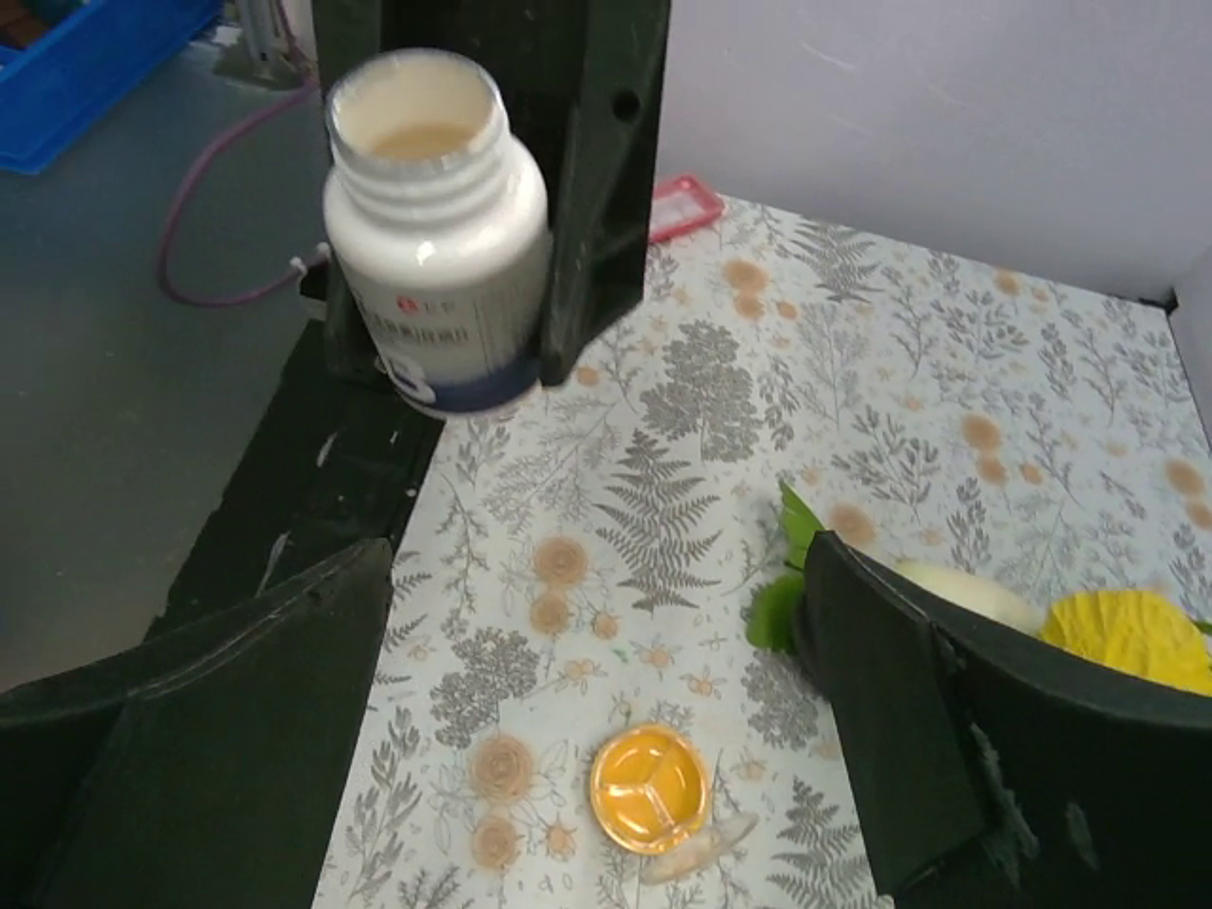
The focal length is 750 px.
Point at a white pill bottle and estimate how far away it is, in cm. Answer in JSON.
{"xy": [436, 197], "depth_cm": 14.7}
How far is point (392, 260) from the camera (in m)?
0.16
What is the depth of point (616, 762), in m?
0.46
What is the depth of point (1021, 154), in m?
0.75
